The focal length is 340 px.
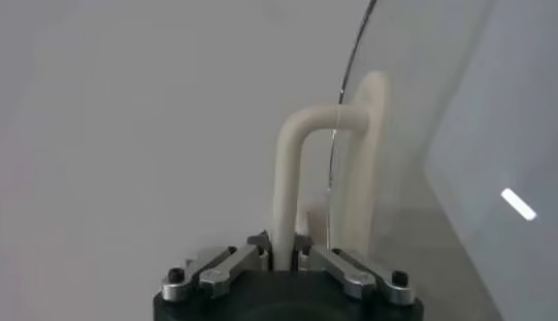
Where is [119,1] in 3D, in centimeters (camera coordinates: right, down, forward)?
(-28.7, -28.5, 59.0)

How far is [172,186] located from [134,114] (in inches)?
6.88

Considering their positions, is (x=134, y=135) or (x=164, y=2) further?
(x=134, y=135)

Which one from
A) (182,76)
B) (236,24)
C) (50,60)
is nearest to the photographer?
(236,24)

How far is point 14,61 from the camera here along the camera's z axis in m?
0.670

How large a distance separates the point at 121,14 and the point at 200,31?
0.161 meters

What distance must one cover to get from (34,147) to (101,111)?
20.6 cm

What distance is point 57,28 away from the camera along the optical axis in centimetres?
63.5

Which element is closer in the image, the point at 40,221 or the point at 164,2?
the point at 164,2

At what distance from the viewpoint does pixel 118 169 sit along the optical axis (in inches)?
28.42

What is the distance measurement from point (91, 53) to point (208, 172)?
32.5cm

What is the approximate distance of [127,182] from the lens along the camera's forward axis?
2.421 ft

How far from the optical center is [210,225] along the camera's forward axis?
78.8cm

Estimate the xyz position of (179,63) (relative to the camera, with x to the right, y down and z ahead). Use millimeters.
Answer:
(-177, -173, 597)

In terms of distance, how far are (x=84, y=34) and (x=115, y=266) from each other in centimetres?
57.0

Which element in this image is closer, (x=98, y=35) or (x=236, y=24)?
(x=236, y=24)

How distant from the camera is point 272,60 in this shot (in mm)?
574

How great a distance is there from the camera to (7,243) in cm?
83.3

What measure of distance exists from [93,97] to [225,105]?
28.4 cm

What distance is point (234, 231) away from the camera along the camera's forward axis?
2.601ft

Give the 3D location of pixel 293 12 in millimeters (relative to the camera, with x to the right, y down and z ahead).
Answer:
(23, -236, 541)

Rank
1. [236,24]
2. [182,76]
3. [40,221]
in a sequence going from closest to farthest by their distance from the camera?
[236,24]
[182,76]
[40,221]

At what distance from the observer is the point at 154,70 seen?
61.2 centimetres
